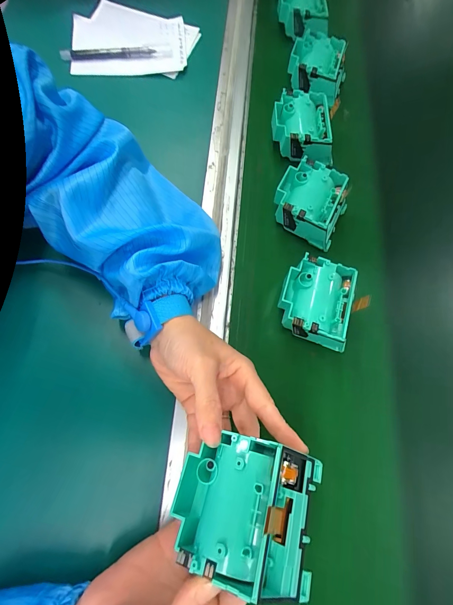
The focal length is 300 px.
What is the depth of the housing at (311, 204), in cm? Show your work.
Edge pixels: (324, 165), (294, 235)
Real span across the view ≈ 8.5 cm
Span in pixels = √((324 - 294)² + (235 - 165)²) = 76 px
Distance from the camera = focal length · real span / span in pixels = 300 · 8.5 / 76 = 33.6 cm
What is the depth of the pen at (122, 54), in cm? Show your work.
Edge pixels: (60, 56), (171, 51)
Real span across the view ≈ 15.2 cm
Span in pixels = √((171 - 60)² + (56 - 51)²) = 111 px
Distance from the camera = focal length · real span / span in pixels = 300 · 15.2 / 111 = 41.1 cm
